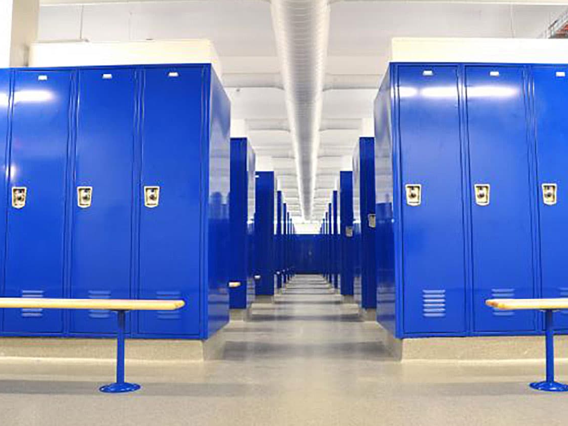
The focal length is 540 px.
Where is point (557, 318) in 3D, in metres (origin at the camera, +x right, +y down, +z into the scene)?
(2.42, 0.94, 4.75)

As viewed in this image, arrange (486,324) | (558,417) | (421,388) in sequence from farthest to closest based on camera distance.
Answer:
1. (486,324)
2. (421,388)
3. (558,417)

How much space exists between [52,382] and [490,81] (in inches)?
175

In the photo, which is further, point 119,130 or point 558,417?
point 119,130

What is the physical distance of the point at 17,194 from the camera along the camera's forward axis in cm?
505

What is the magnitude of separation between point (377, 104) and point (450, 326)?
2.48 metres

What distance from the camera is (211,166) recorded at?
4995 millimetres

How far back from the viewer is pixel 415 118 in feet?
16.2

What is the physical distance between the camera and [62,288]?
4.91 metres

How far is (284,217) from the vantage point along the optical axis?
16.4m

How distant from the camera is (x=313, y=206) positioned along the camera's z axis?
90.9 ft

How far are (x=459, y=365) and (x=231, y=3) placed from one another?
5490 mm

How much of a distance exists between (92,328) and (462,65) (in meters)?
4.09

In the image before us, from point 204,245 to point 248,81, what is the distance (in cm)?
497

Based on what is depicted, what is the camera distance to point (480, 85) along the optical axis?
4.94 meters

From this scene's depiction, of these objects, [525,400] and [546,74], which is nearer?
[525,400]

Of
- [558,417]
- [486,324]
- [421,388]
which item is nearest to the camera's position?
[558,417]

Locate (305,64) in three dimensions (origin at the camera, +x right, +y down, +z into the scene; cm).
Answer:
(27, -186, 678)

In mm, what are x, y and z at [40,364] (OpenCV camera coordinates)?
(-2112, 1317, 4778)

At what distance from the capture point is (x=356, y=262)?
29.4 feet

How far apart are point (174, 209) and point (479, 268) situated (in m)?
2.77

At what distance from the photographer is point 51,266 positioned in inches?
194

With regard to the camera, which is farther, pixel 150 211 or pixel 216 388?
pixel 150 211
